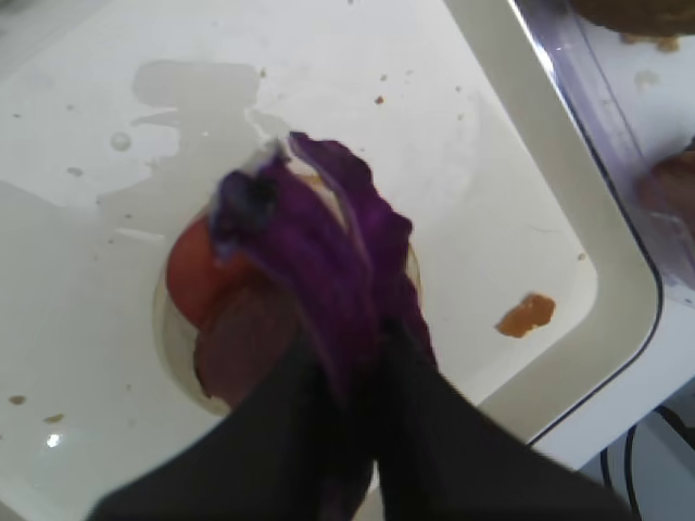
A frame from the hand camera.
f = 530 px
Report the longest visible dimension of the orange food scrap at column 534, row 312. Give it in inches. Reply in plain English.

Judging from the image, the orange food scrap at column 534, row 312 is about 0.9 in long.

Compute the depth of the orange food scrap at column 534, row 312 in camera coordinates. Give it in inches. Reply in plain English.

From the viewpoint of this photo, the orange food scrap at column 534, row 312 is 8.8 in away.

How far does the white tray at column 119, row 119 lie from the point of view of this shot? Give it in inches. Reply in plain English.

The camera's distance to the white tray at column 119, row 119 comes out to 6.7 in.

